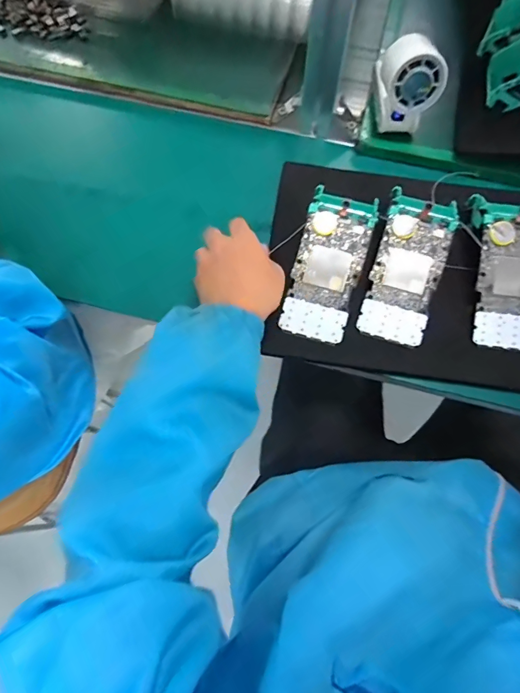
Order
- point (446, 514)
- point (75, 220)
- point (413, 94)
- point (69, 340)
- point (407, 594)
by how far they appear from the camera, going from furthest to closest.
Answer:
point (69, 340), point (75, 220), point (413, 94), point (446, 514), point (407, 594)

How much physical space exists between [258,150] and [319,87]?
10.1 cm

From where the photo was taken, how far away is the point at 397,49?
44.2cm

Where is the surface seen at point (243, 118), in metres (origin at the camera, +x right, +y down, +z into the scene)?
(-0.022, -0.295, 0.519)

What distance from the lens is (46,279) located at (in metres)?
0.489

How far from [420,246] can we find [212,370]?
267 millimetres

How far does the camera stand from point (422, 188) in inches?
18.88

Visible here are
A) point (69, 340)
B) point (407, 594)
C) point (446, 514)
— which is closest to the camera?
point (407, 594)

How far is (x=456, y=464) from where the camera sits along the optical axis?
446 millimetres

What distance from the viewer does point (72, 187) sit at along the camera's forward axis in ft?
1.575

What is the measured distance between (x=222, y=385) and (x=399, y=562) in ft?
0.670

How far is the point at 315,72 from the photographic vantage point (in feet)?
1.460

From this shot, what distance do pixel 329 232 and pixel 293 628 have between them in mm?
336

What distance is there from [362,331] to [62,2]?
639 mm

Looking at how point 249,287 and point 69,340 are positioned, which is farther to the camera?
point 69,340

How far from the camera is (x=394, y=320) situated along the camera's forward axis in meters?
0.411

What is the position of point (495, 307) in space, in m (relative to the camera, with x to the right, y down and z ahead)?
(0.241, -0.040, 0.409)

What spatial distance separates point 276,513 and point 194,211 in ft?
1.253

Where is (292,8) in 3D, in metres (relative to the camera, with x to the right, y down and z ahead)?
(0.045, -0.462, 0.548)

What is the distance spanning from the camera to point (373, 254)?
1.365 ft

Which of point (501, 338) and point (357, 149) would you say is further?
point (357, 149)

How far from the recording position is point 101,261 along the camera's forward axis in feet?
1.681
